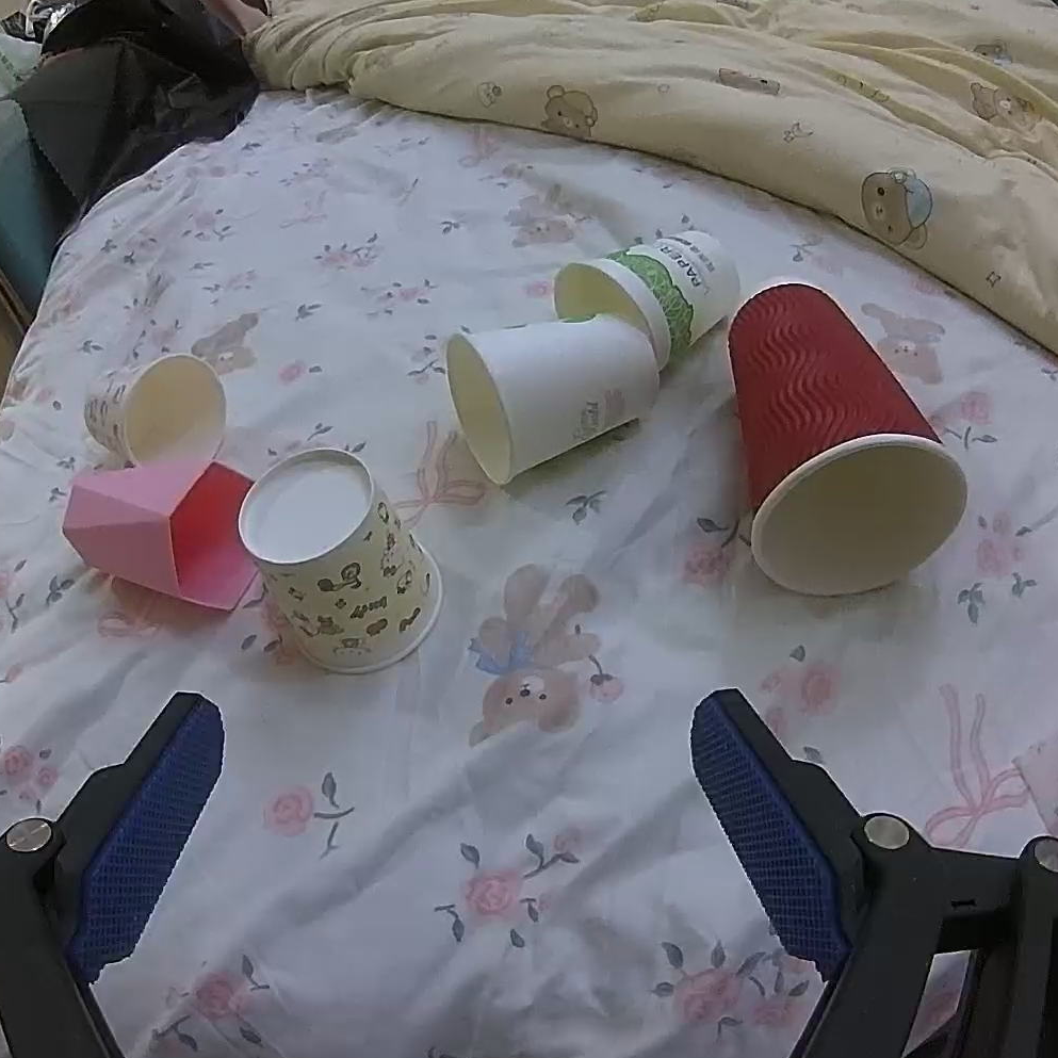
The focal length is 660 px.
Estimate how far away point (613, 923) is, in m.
0.174
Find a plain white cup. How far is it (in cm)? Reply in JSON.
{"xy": [553, 405], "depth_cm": 26.3}
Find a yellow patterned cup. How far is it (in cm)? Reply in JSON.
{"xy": [345, 570], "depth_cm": 22.3}
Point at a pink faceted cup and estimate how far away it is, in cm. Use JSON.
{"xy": [164, 527], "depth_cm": 25.3}
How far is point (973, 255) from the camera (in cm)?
27.2
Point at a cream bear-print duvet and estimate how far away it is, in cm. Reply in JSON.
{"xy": [910, 59], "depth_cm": 37.9}
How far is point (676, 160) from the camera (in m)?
0.436
